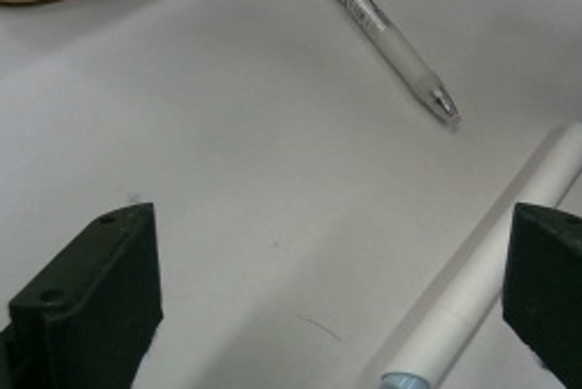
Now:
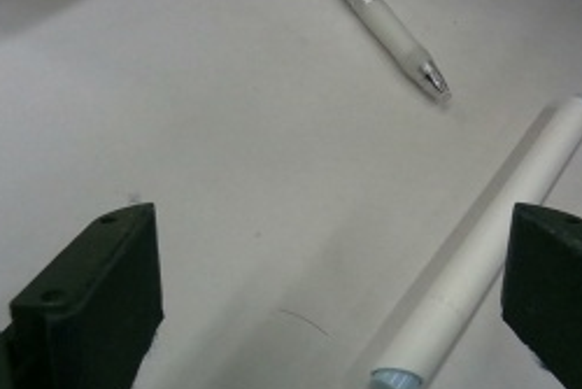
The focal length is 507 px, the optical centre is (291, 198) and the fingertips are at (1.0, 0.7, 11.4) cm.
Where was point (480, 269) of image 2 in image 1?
[487, 282]
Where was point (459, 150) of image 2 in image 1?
[468, 169]
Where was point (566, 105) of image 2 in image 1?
[571, 131]
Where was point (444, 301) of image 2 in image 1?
[452, 312]
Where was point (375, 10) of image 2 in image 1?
[390, 37]
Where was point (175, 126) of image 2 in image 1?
[197, 140]
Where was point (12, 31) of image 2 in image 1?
[49, 49]
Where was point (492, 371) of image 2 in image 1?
[497, 378]
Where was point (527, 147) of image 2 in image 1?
[533, 169]
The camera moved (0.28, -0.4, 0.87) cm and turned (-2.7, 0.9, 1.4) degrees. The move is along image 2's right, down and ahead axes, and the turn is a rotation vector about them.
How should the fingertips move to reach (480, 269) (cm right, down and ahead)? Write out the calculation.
In image 1: (487, 282)
Lens distortion: small
Without the rotation = (487, 282) rotated by (2.7, -0.9, -1.4) degrees = (478, 253)
Shift in y = 253 - 269 = -16 px
Pixels from centre = 253 - 198 = 55 px
Depth = (focal length * move down - pixels from centre * move ahead) / shift = (507 * (-0.4) - 55 * 0.87) / (-16) = (-202.8 - 47.85) / (-16) = -250.65 / (-16) = 15.7 cm
Right of the camera = (x - centre x) * depth / focal length = (480 - 291) * 15.7 / 507 = 5.9 cm
Down from the camera = (y - centre y) * depth / focal length = (269 - 198) * 15.7 / 507 = 2.2 cm
Offset = (right, down, depth) - fingertips = (5.9, 2.2, 15.7) - (1.0, 0.7, 11.4) = (4.9, 1.5, 4.3) cm
Would closing now pinch that exact spot? no
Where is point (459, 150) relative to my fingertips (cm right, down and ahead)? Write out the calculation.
In image 1: (468, 169)
Lens distortion: small
Without the rotation = (468, 169) rotated by (2.7, -0.9, -1.4) degrees = (459, 141)
Shift in y = 141 - 150 = -9 px, too small to triangulate
Estimated depth ~ 18.6 cm
Right of the camera = (x - centre x) * depth / focal length = (459 - 291) * 18.6 / 507 = 6.2 cm
Down from the camera = (y - centre y) * depth / focal length = (150 - 198) * 18.6 / 507 = -1.8 cm
Offset = (right, down, depth) - fingertips = (6.2, -1.8, 18.6) - (1.0, 0.7, 11.4) = (5.2, -2.5, 7.2) cm
Would closing now pinch that exact spot? no
